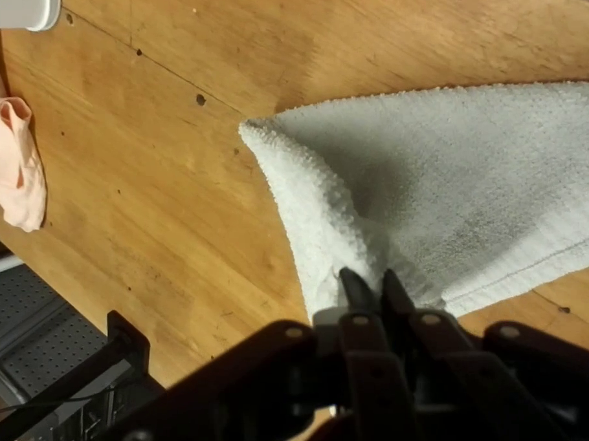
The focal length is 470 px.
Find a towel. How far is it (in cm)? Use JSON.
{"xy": [514, 161], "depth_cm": 24.8}
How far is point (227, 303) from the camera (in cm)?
47.9
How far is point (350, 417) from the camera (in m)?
0.088
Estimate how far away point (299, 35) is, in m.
0.296
